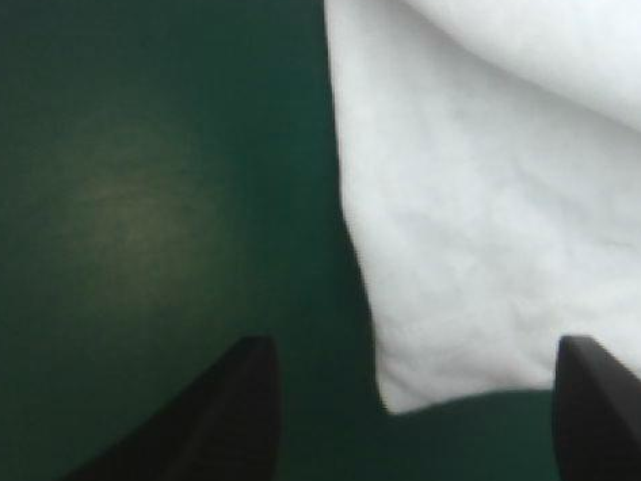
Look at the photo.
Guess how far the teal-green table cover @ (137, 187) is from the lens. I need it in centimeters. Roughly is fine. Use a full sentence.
The distance from the camera to the teal-green table cover @ (137, 187) is 14 cm.
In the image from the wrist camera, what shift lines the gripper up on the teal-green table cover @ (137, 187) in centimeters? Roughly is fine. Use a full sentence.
For the TCP to aim directly at the teal-green table cover @ (137, 187), the required in-plane correction is 6 cm to the left and 3 cm up.
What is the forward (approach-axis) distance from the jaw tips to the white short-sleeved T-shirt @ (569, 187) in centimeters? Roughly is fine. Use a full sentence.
The gripper's remaining advance to be level with the white short-sleeved T-shirt @ (569, 187) is 3 cm.
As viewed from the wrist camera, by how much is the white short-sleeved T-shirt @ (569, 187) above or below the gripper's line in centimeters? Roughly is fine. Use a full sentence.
The up/down offset of the white short-sleeved T-shirt @ (569, 187) from the tool axis, in the end effector's frame, is 3 cm up.
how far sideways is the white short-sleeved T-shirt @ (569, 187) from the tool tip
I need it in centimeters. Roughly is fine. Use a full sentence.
The TCP must translate sideways to align with the white short-sleeved T-shirt @ (569, 187), by 3 cm to the right.
